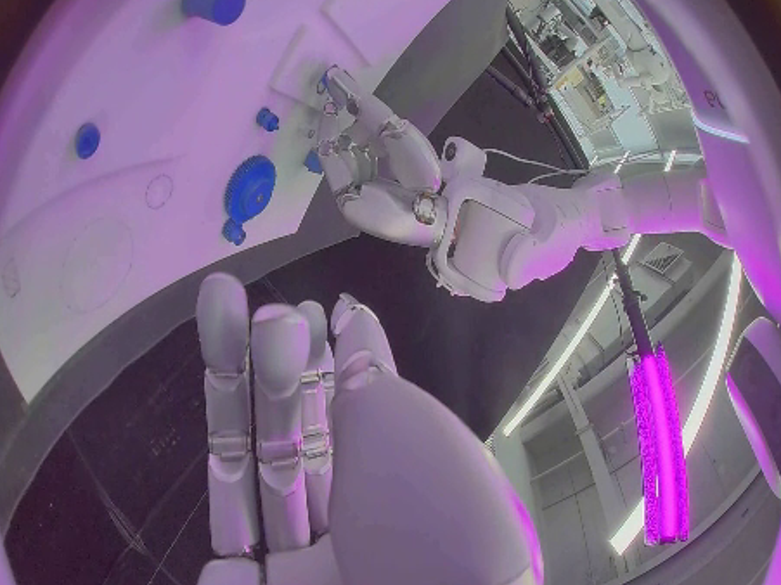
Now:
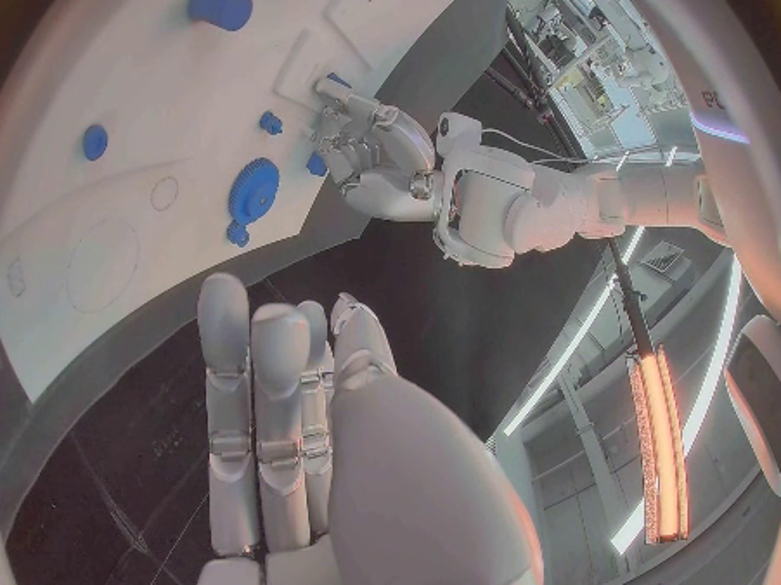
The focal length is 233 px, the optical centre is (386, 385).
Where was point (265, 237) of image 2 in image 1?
[262, 236]
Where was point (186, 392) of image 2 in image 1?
[184, 390]
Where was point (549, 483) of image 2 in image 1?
[548, 483]
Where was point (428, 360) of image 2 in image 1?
[427, 360]
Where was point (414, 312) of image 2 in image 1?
[413, 311]
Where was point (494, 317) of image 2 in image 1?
[493, 317]
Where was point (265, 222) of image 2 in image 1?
[262, 220]
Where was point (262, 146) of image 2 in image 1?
[258, 143]
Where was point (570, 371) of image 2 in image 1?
[569, 371]
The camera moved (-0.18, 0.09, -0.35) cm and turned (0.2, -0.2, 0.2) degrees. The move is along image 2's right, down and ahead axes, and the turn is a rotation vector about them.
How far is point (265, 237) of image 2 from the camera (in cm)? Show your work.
Match in image 1: (262, 236)
Lens distortion: too large to triangulate
Estimated depth ≈ 28.1 cm
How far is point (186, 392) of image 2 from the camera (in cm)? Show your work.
Match in image 1: (184, 390)
Lens distortion: too large to triangulate
Estimated depth ≈ 57.2 cm
